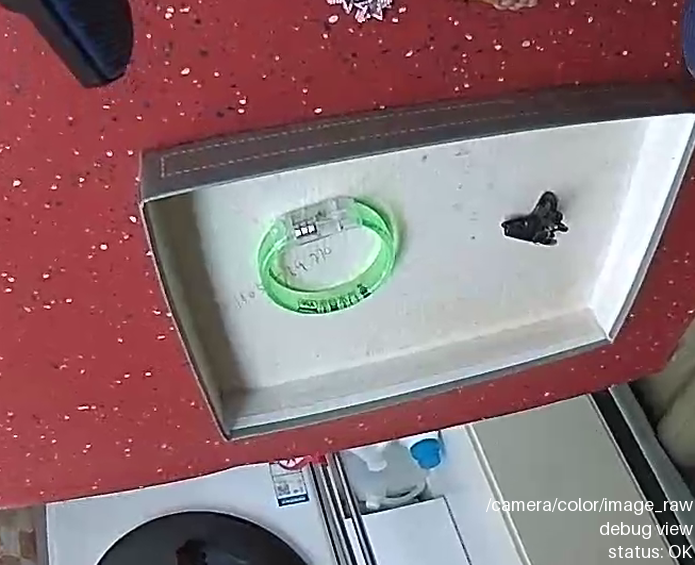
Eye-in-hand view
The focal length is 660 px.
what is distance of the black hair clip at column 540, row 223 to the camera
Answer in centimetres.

37.4

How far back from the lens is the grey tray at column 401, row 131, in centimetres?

29.1

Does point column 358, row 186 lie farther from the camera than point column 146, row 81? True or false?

true

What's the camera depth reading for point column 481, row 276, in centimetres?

41.4

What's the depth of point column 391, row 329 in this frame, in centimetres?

43.1

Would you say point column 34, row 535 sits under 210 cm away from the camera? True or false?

true

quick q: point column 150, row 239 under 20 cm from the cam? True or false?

false

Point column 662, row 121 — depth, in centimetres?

34.1

